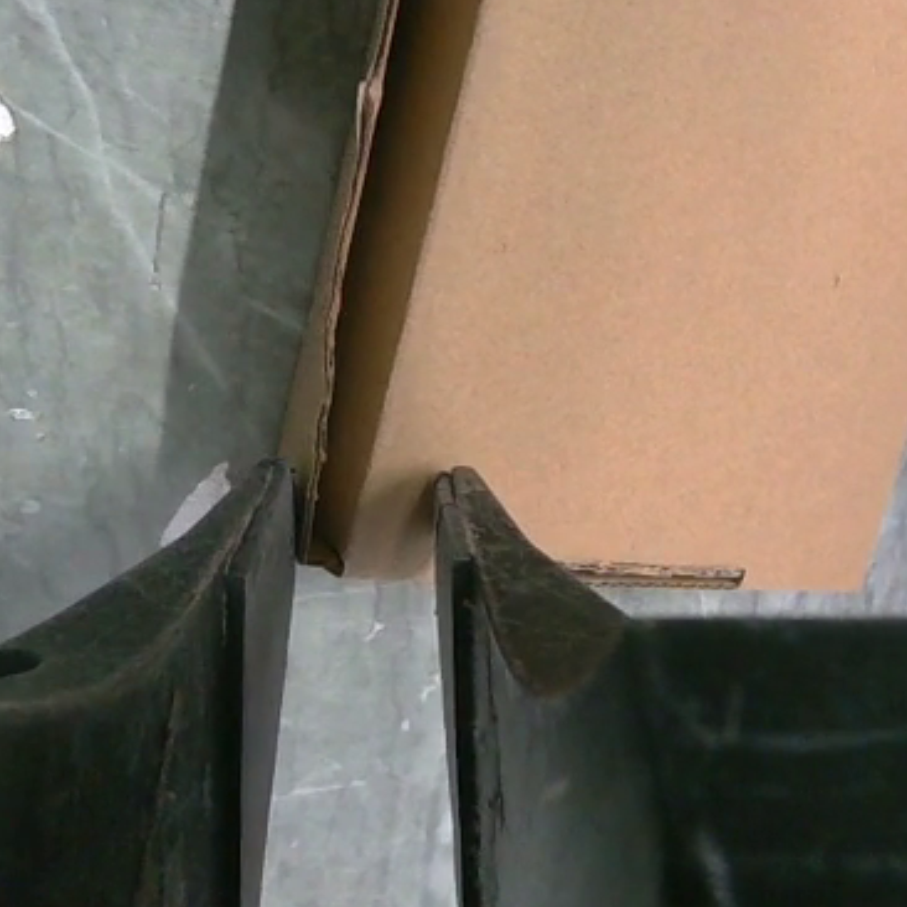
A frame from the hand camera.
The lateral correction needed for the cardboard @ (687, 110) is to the right.
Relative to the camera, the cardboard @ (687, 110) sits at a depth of 16.4 centimetres.
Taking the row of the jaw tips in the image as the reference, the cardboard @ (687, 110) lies above it.
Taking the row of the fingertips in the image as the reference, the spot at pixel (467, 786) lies below it.
